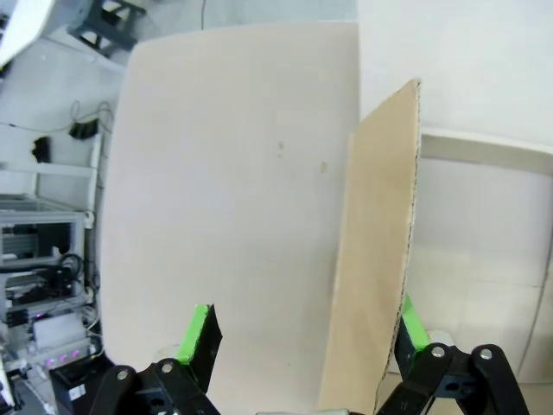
### From where this photo was taken, how far away is point <409, 320>, in m? Answer in a sentence.
I'd say 0.119 m.

### Depth estimate for point <517, 77>, please. I need it in m. Tell me briefly.
Around 0.288 m.

### From this vantage point, how far off is point <162, 360>, in m? Answer in a sentence.
I'd estimate 0.097 m.

### What distance separates point <429, 86> from the camera, in m? Answer in a sentence.
The camera is 0.318 m from point <429, 86>.

### Give me the range from the camera to point <333, 183>. I need it in m. Answer in a sentence.
It's roughly 0.342 m from the lens.

